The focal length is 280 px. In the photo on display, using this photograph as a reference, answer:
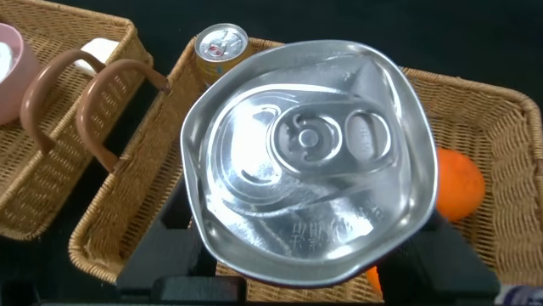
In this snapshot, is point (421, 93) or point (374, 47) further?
point (374, 47)

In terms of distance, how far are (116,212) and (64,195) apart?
3.99 inches

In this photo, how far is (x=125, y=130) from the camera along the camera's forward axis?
1.238 feet

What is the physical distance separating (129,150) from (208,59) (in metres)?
0.125

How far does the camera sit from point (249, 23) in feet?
1.502

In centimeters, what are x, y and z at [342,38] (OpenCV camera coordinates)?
(11.4, -18.3, 42.9)

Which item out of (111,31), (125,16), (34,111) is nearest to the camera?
(34,111)

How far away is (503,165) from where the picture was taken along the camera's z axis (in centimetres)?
30.2

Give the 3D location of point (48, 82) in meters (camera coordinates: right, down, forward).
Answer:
(-0.210, -0.069, 0.259)

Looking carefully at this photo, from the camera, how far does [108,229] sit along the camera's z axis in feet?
0.908

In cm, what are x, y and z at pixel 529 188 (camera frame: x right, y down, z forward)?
(24.9, 3.1, 26.1)

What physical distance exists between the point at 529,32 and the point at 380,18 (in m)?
0.219

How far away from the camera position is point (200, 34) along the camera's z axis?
31.3 cm

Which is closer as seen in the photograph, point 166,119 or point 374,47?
point 166,119

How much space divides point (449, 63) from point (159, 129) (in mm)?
410

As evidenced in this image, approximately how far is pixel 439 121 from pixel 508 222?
138mm

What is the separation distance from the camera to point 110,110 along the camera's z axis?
1.200ft

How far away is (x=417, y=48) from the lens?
414 millimetres

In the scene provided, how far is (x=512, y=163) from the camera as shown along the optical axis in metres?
0.291

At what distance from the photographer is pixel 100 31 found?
1.342ft

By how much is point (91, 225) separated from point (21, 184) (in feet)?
0.304

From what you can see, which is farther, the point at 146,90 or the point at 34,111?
the point at 146,90

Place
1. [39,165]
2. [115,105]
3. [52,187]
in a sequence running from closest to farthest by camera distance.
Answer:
[39,165], [52,187], [115,105]
